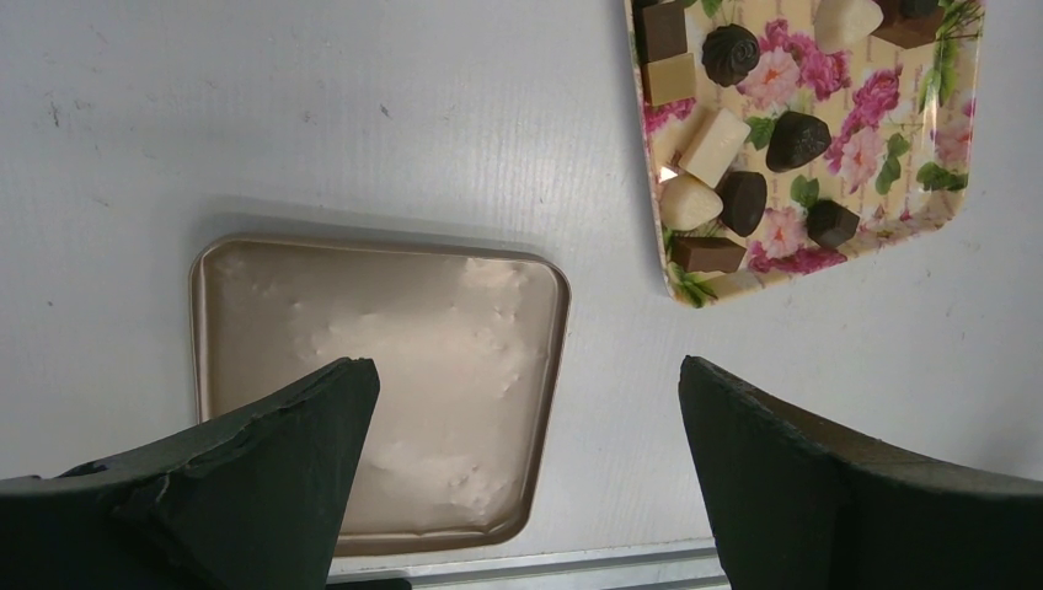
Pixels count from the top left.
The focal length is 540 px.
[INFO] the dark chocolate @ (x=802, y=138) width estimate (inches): 1.1
